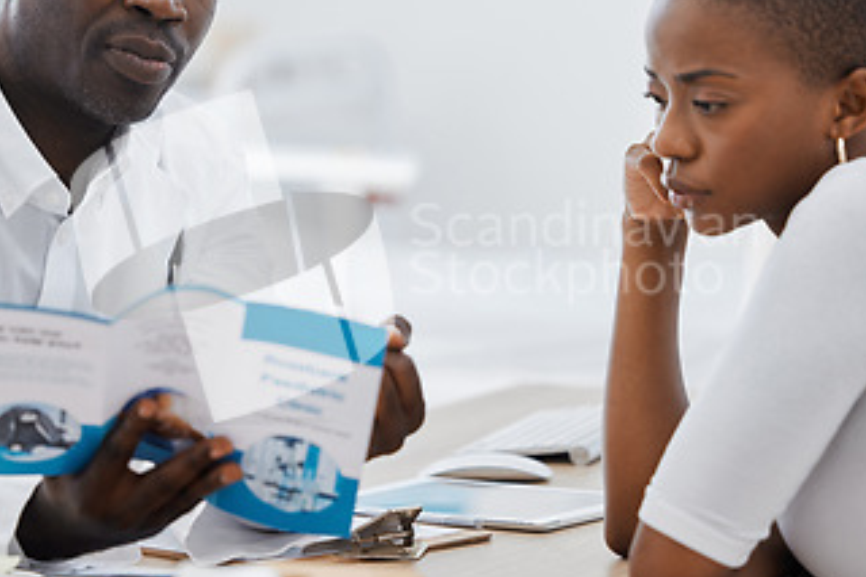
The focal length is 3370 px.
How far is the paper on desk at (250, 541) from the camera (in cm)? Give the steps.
Edge pixels: (183, 543), (325, 538)
Actual span ≈ 9.7 cm
Span in the image = sqrt((325 - 183)^2 + (543 - 538)^2) = 142 px
Distance = focal length * actual span / span in the image = 3370 * 9.7 / 142 = 230.2 cm
